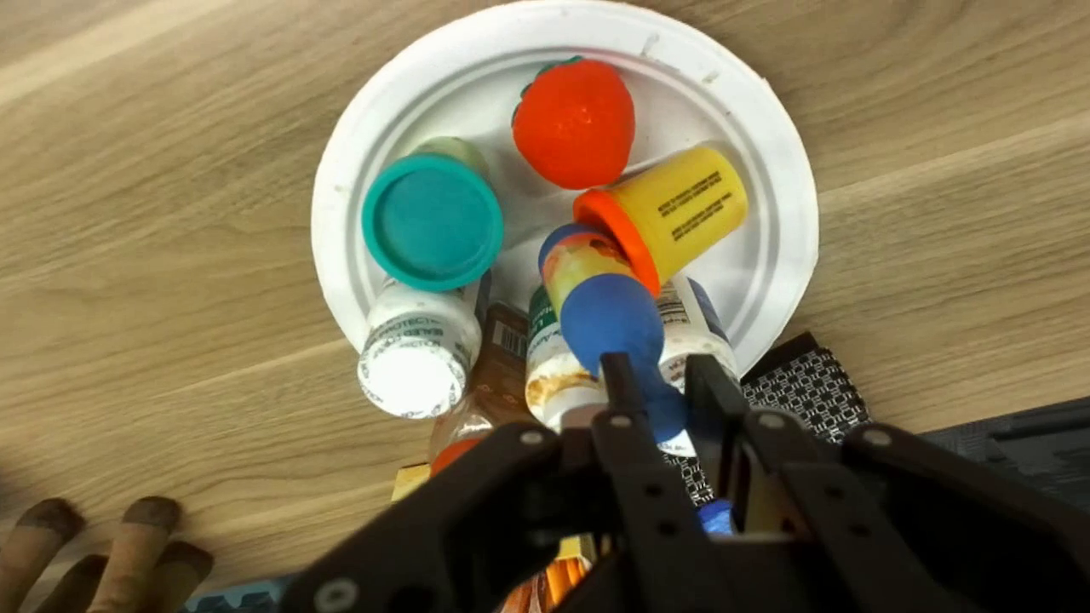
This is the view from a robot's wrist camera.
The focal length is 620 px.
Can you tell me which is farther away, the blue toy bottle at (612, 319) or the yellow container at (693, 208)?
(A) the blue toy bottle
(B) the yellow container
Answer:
(B)
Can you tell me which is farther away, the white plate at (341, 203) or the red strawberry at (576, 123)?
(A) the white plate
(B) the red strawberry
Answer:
(A)
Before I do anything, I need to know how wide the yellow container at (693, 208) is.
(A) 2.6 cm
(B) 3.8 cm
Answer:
(B)
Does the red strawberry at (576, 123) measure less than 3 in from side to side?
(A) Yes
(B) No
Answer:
(A)
